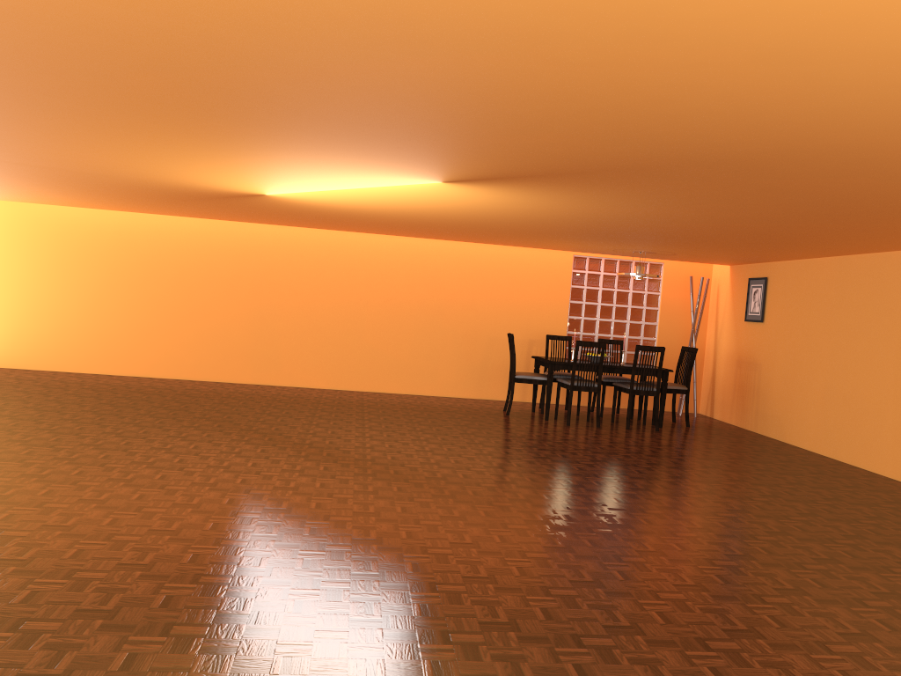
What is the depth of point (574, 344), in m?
7.712
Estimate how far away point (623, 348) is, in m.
7.860
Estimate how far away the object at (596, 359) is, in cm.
785.2
